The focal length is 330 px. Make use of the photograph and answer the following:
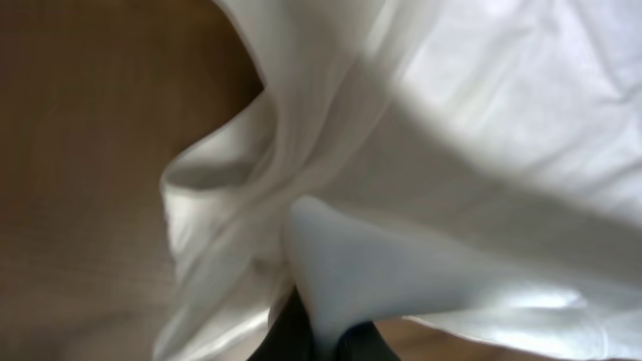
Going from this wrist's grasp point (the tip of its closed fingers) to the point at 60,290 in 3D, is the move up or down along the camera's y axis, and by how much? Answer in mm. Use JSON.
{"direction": "down", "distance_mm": 32}

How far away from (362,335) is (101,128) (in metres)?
0.205

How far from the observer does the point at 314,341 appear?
6.6 cm

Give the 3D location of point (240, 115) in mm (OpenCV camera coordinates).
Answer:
(-53, -42, 208)

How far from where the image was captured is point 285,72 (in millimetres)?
207

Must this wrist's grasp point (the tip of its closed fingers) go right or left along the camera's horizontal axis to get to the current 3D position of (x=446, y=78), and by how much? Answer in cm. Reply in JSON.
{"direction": "right", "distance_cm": 8.7}

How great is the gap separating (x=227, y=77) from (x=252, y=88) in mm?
17

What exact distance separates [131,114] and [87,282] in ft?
0.349

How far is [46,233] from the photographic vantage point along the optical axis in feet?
0.631

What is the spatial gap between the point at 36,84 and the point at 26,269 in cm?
10.9

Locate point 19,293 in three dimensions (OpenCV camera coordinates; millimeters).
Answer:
(-180, 66, 191)

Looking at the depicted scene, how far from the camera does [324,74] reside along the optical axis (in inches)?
8.19

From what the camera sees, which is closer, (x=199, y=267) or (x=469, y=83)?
(x=199, y=267)

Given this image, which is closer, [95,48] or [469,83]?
[95,48]

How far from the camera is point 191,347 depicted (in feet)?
0.685

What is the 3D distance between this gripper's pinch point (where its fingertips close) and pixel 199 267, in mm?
139

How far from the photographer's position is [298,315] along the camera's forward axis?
71mm

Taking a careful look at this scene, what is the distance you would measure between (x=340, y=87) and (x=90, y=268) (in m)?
0.191

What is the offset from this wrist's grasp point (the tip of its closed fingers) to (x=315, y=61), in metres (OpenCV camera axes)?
(-0.004, -0.110, 0.113)

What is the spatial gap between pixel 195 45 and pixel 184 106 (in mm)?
40

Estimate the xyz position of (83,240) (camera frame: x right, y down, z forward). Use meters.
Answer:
(-0.146, 0.036, 0.196)

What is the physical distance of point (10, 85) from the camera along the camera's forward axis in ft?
0.611

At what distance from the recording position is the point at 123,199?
0.657 feet

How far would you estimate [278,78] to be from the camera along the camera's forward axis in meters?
0.206
